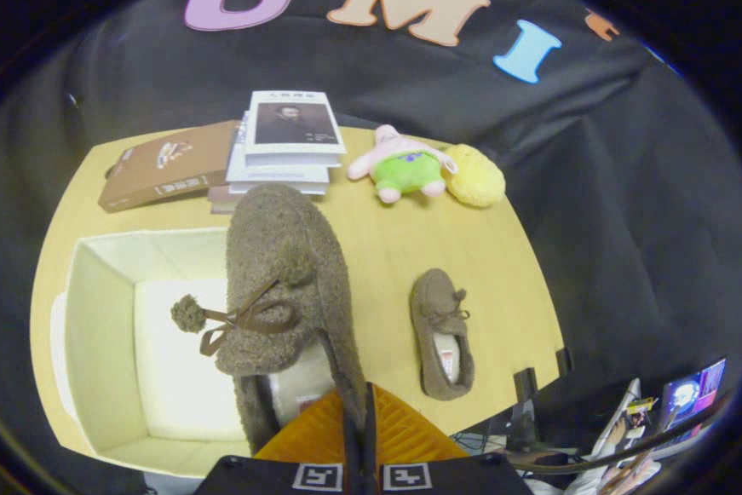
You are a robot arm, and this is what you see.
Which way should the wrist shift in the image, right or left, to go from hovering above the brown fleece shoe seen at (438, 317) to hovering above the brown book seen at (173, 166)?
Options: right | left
left
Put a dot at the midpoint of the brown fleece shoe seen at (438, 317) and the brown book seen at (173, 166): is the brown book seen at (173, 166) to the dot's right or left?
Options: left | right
left
